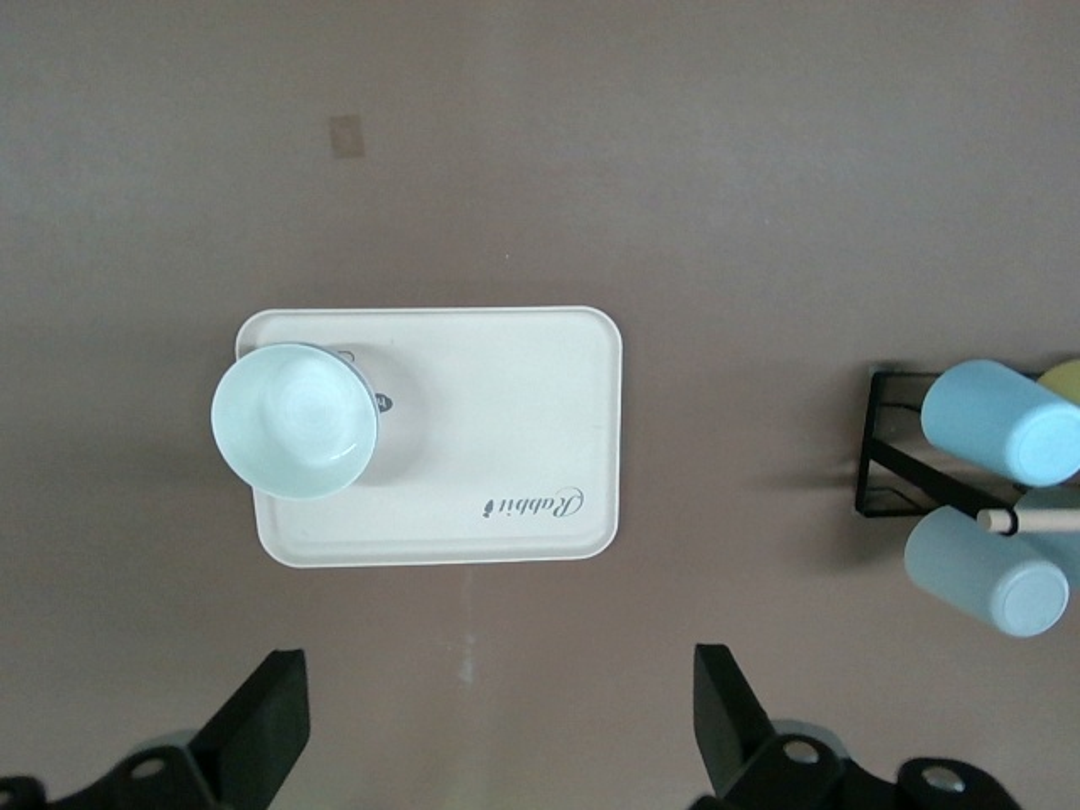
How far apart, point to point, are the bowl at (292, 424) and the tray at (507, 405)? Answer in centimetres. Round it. 17
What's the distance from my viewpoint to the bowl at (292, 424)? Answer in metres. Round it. 0.52
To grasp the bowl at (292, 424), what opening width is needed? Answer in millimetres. 119
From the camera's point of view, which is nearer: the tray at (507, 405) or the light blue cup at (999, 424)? light blue cup
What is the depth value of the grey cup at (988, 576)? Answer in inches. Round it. 17
